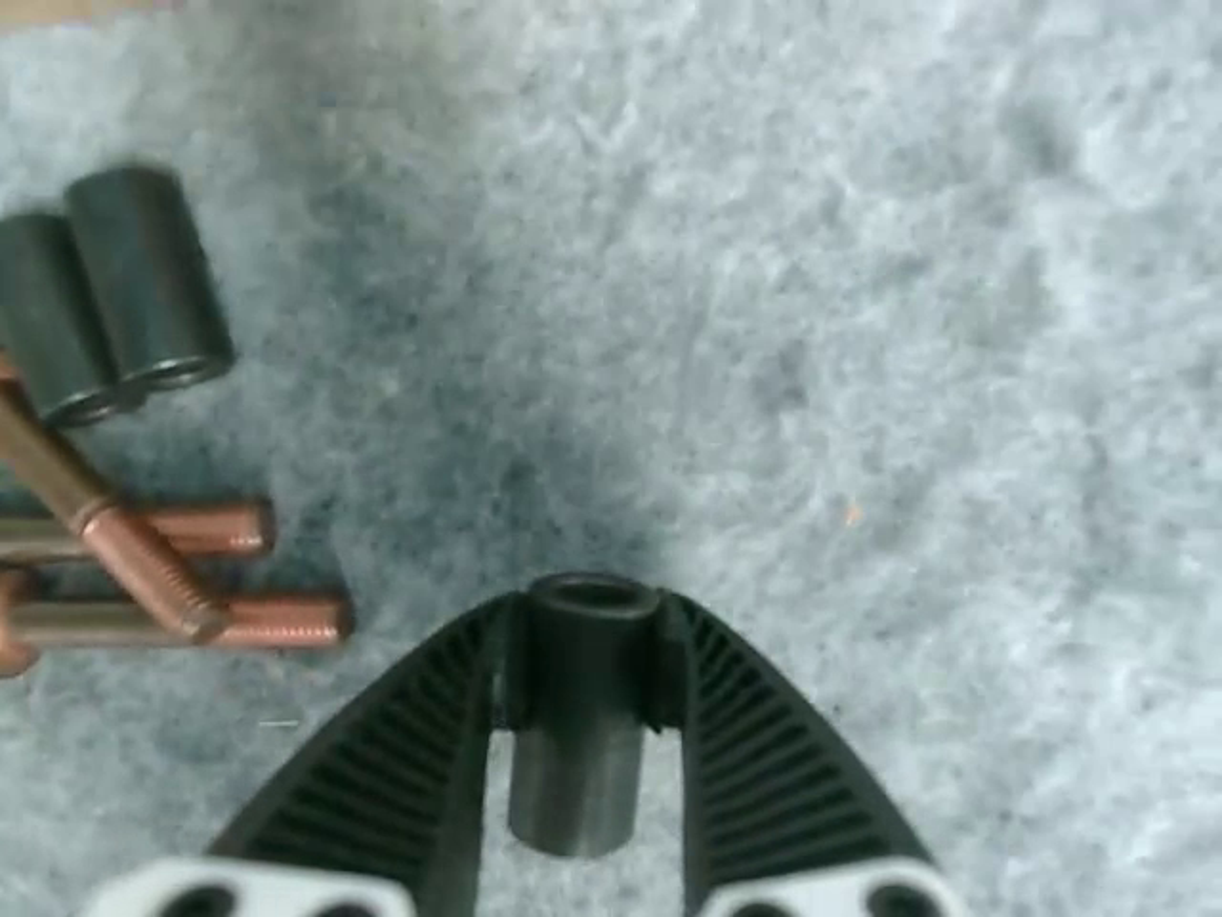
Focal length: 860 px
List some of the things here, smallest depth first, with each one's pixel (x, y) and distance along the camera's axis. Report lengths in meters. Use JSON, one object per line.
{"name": "copper bolt", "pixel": [121, 541], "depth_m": 0.141}
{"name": "copper bolt", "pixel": [231, 528], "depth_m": 0.146}
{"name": "copper bolt", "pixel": [29, 627], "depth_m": 0.152}

